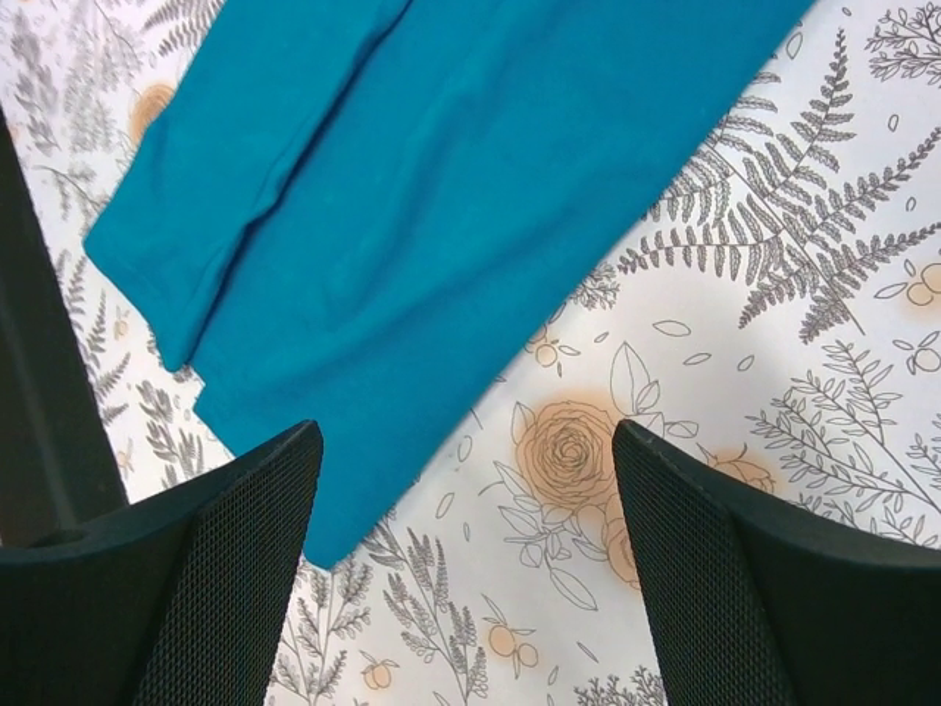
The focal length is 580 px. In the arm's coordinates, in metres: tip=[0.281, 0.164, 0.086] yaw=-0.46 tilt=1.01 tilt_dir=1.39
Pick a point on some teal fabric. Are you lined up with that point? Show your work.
Teal fabric: pixel (371, 187)
Spot straight below the gripper: (548, 425)
Offset right in the image ≈ -0.078 m
Offset up in the image ≈ 0.101 m
Image right, in the arm's axes = (cos(yaw), sin(yaw)) = (cos(-0.46), sin(-0.46)) = (0.896, -0.444)
Image up, in the arm's axes = (-sin(yaw), cos(yaw)) = (0.444, 0.896)
Move = offset right × image right + offset up × image up = -0.078 × (0.896, -0.444) + 0.101 × (0.444, 0.896) = (-0.025, 0.125) m
New position = tip + move = (0.281, 0.164) + (-0.025, 0.125) = (0.256, 0.289) m
Length of the move = √((-0.025)² + 0.125²) = 0.127 m
Lined up (within 0.02 m)? 0.127 ≥ 0.02, so no
